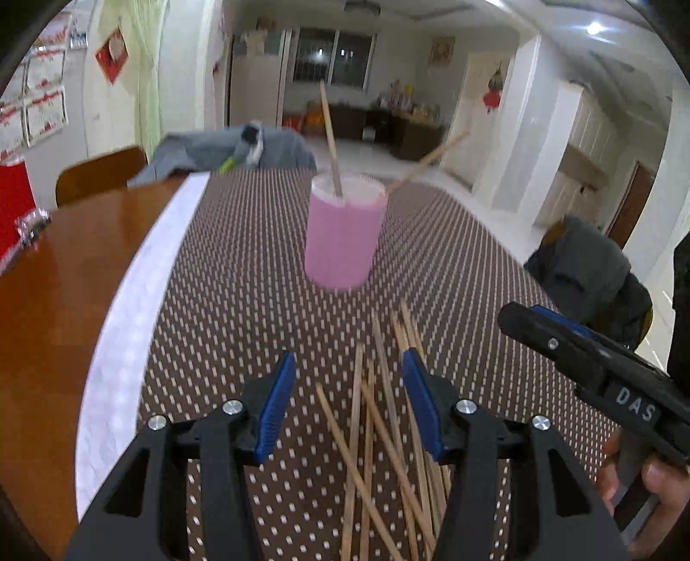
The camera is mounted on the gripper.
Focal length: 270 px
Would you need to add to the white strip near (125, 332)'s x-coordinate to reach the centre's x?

Yes

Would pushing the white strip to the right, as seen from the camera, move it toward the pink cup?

Yes

